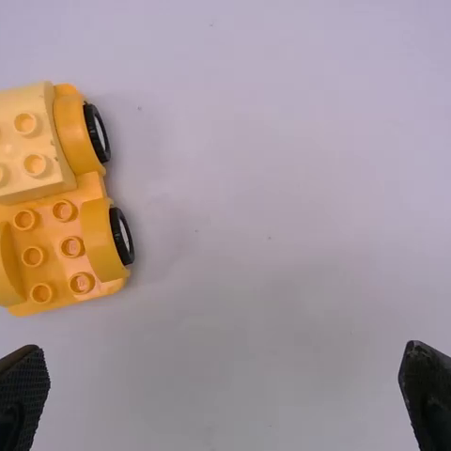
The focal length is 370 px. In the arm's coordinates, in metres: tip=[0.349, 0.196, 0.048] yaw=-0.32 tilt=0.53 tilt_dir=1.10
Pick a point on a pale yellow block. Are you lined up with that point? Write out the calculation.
Pale yellow block: pixel (17, 155)
Going straight down, the gripper lands at: (208, 313)
Offset right in the image: about -0.073 m
Offset up in the image: about 0.067 m
Image right, in the arm's axes = (cos(yaw), sin(yaw)) = (cos(-0.32), sin(-0.32)) = (0.949, -0.315)
Image up, in the arm's axes = (-sin(yaw), cos(yaw)) = (0.315, 0.949)
Move = offset right * image right + offset up * image up = -0.073 * (0.949, -0.315) + 0.067 * (0.315, 0.949) = (-0.048, 0.087) m
Target = tip + move = (0.349, 0.196) + (-0.048, 0.087) = (0.301, 0.283) m
Length of the move = sqrt((-0.048)^2 + 0.087^2) = 0.099 m
Lined up (within 0.02 m)? 0.099 >= 0.02, so no
